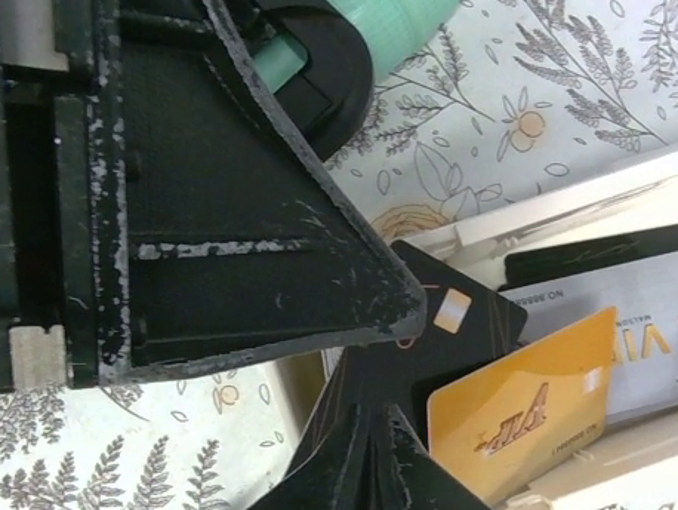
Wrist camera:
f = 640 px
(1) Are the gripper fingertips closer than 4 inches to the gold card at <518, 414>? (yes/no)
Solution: yes
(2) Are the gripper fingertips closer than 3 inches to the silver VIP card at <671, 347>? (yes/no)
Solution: no
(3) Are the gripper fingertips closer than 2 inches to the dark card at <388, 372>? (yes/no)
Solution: yes
